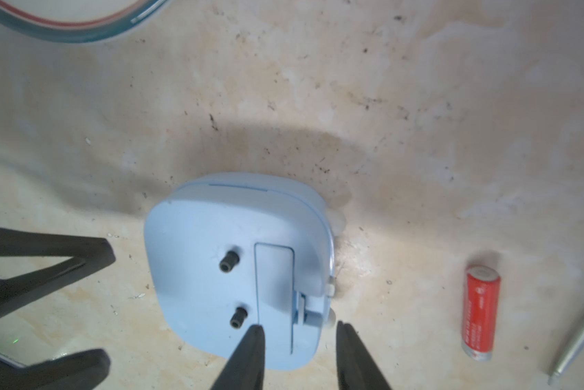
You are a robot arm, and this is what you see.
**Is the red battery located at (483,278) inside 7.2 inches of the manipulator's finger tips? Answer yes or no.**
Yes.

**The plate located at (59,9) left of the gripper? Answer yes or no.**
Yes.

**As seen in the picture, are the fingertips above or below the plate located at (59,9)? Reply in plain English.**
In the picture, the fingertips are below the plate located at (59,9).

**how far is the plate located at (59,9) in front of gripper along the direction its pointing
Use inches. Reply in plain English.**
Roughly 2.5 inches.

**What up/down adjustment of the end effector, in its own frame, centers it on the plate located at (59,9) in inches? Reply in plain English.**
Should be 4.4 inches up.

